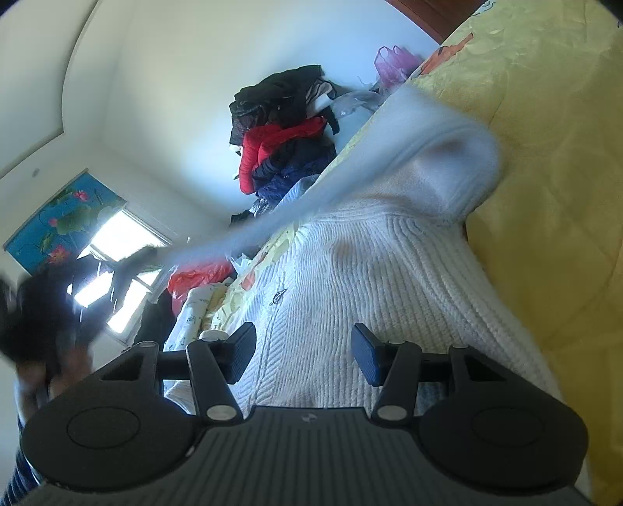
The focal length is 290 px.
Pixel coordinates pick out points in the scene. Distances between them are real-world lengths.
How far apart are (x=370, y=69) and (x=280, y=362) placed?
2.108 meters

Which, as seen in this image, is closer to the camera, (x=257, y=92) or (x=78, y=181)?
(x=257, y=92)

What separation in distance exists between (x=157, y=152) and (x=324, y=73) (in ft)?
6.040

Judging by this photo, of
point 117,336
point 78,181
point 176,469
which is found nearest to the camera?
point 176,469

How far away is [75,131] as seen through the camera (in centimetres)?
209.5

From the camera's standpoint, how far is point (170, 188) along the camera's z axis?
283.8cm

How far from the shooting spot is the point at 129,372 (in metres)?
0.073

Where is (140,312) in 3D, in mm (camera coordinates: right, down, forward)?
(-1381, 425, 2081)

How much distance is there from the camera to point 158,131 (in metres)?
2.377

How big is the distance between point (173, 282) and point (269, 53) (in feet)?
5.828

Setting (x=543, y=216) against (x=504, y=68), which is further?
(x=504, y=68)

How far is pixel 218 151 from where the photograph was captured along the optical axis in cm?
242.3

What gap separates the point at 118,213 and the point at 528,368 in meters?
3.015

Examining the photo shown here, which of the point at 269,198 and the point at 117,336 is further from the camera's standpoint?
the point at 117,336

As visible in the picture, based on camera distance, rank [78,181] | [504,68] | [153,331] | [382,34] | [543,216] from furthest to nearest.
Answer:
[78,181] → [382,34] → [153,331] → [504,68] → [543,216]

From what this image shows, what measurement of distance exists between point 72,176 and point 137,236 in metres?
1.065

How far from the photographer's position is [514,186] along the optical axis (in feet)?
0.383

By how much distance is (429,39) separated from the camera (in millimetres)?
1433

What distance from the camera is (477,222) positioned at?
0.431 feet

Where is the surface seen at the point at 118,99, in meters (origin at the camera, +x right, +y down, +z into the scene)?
(-1.947, -1.661, 2.162)

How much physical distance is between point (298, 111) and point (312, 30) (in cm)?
71.9

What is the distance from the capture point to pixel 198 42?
1.729m

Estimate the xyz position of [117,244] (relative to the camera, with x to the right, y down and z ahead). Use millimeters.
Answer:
(-1747, -147, 2240)
